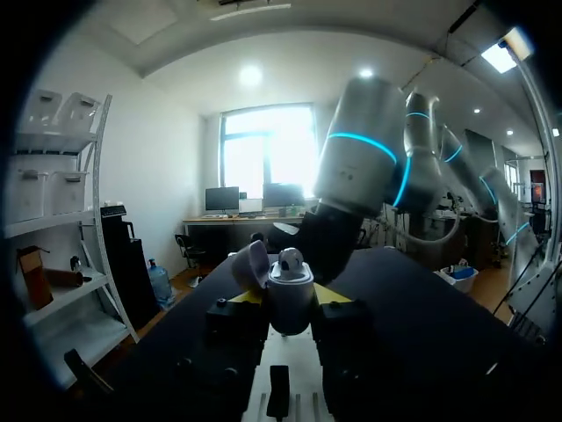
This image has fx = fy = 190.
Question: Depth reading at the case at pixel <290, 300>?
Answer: Roughly 0.09 meters

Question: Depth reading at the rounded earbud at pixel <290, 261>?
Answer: Roughly 0.10 meters

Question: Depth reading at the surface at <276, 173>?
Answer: Roughly 2.88 meters

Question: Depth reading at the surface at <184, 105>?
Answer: Roughly 2.14 meters

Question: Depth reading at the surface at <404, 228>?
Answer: Roughly 2.16 meters

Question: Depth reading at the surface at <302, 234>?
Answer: Roughly 0.22 meters

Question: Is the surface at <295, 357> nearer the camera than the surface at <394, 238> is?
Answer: Yes

